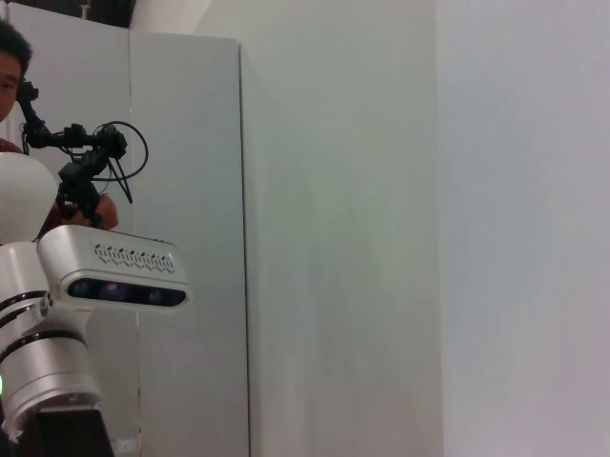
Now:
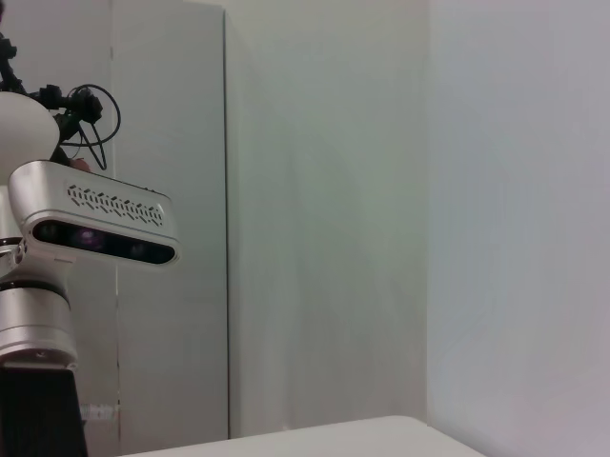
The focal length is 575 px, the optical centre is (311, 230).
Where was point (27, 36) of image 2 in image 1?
[48, 73]
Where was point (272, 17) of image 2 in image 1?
[285, 49]
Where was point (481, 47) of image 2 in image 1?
[488, 91]
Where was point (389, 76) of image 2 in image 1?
[401, 109]
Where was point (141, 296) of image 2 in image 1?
[161, 325]
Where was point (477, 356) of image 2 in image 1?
[493, 403]
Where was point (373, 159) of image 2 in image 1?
[386, 191]
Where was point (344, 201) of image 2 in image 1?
[359, 232]
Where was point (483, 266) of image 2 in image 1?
[496, 311]
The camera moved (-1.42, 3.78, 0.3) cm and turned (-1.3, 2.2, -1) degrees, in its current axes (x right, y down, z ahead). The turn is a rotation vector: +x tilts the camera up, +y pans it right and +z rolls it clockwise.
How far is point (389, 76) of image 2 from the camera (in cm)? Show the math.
Same point in image 1: (401, 109)
Lens distortion: small
Corrected for the turn = (401, 109) rotated by (1.3, -2.2, 1) degrees = (381, 97)
Shift in y = 97 - 76 = 21 px
Pixels from centre = 97 - 230 = -133 px
Depth = (focal length · move down - pixels from centre · move ahead) / shift = (575 · 3.78 - (-133) · 0.3) / 21 = (2173.5 - (-39.9)) / 21 = 2213.4 / 21 = 105.4 cm
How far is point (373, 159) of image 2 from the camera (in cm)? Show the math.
Same point in image 1: (386, 191)
Lens distortion: small
Corrected for the turn = (386, 191) rotated by (1.3, -2.2, 1) degrees = (365, 179)
Shift in y = 179 - 159 = 20 px
Pixels from centre = 179 - 230 = -51 px
Depth = (focal length · move down - pixels from centre · move ahead) / shift = (575 · 3.78 - (-51) · 0.3) / 20 = (2173.5 - (-15.3)) / 20 = 2188.8 / 20 = 109.4 cm
